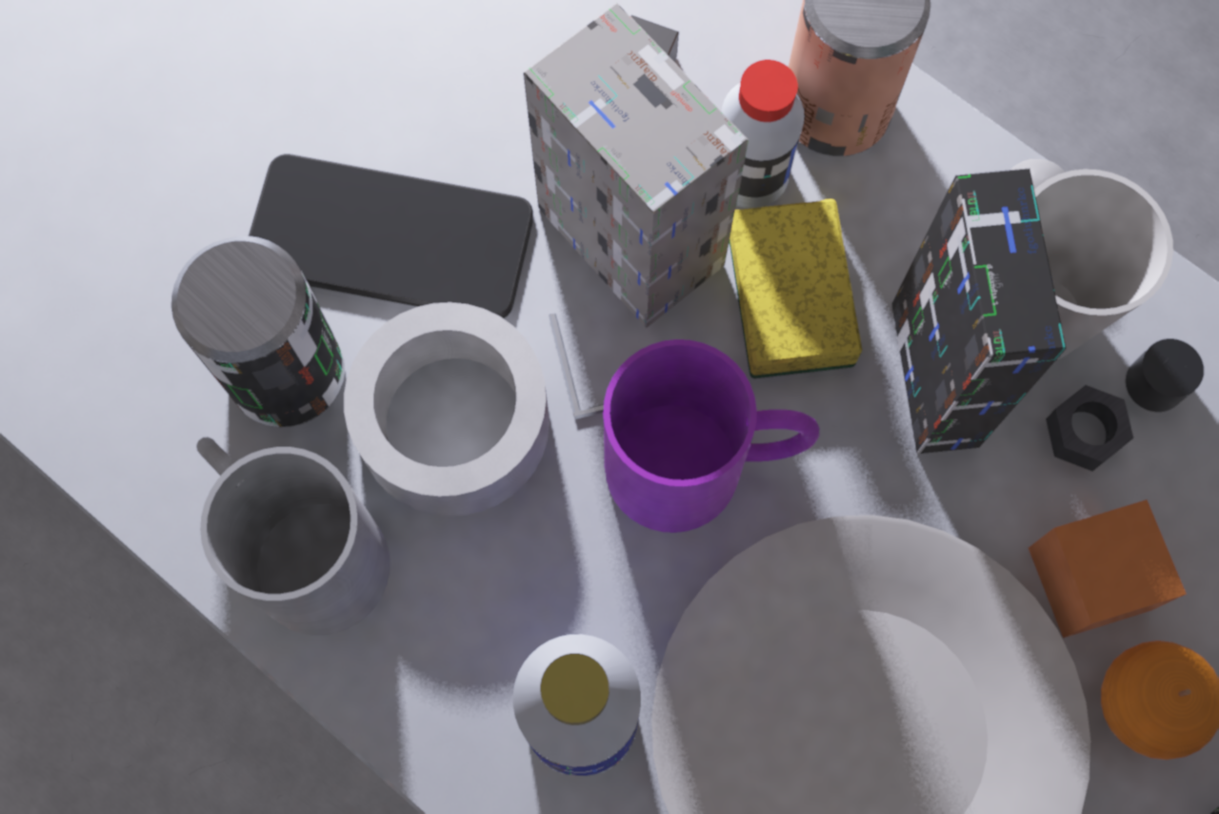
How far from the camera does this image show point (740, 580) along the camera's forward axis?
80.7cm

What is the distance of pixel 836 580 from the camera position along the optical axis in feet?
2.68

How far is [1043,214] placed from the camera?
804 millimetres

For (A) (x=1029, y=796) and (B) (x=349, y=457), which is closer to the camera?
(A) (x=1029, y=796)

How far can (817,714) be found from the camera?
2.631ft

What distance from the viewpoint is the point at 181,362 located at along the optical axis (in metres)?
0.86

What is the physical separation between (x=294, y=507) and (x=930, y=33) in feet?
3.72

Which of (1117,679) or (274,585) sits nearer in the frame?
(1117,679)

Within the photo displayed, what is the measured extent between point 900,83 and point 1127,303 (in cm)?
17.0

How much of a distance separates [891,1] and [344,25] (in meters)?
0.34

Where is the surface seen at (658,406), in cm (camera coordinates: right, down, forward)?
(2.7, 0.0, 85.1)

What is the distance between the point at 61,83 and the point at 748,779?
0.57 meters

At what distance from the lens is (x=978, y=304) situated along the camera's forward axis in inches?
27.24

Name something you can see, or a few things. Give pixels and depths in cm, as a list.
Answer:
- bottle (578, 704): 65.8 cm
- mug (687, 434): 84.6 cm

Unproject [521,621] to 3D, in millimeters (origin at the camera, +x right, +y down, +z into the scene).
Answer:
(-47, 115, 820)

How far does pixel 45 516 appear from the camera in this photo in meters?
1.55

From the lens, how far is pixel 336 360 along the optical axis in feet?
2.73

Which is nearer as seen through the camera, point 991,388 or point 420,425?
point 991,388
